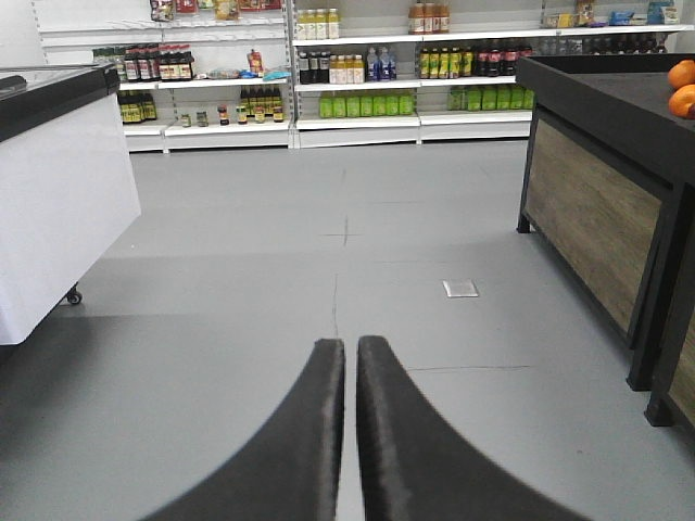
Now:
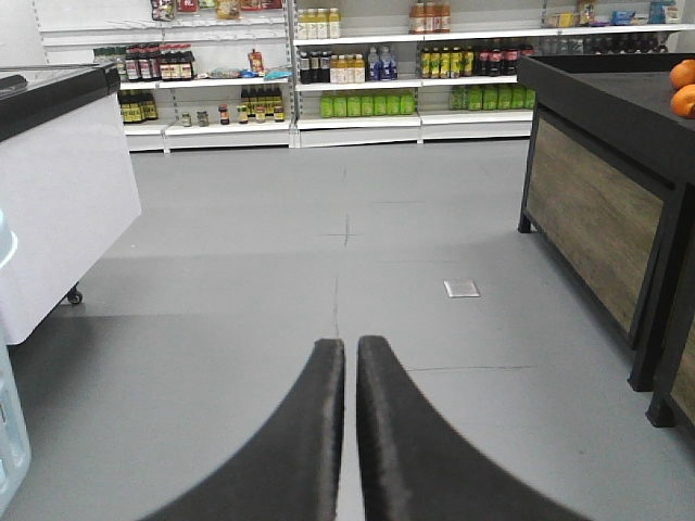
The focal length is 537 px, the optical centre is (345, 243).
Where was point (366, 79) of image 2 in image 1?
[365, 80]
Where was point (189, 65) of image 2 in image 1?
[188, 66]
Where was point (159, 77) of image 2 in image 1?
[158, 78]
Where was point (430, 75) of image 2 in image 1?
[429, 75]
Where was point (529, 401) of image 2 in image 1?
[528, 400]
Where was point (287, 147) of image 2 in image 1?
[286, 147]
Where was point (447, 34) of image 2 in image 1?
[446, 34]
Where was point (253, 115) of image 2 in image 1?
[252, 116]
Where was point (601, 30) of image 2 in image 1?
[599, 31]
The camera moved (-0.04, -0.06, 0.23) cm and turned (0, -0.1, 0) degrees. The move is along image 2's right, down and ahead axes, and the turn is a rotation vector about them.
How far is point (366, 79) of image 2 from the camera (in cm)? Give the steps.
Same point in image 1: (365, 80)
Lens distortion: small
With the camera's turn undone = (365, 80) rotated by (0, 0.1, 0) degrees = (366, 80)
Shift in y = 80 − 79 = 1 px, too small to triangulate
Depth ≈ 389.4 cm
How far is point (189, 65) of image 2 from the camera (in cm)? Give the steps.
Same point in image 1: (188, 66)
Lens distortion: small
With the camera's turn undone = (188, 66) rotated by (0, 0.1, 0) degrees = (189, 66)
Shift in y = 66 − 65 = 1 px, too small to triangulate
Depth ≈ 382.3 cm
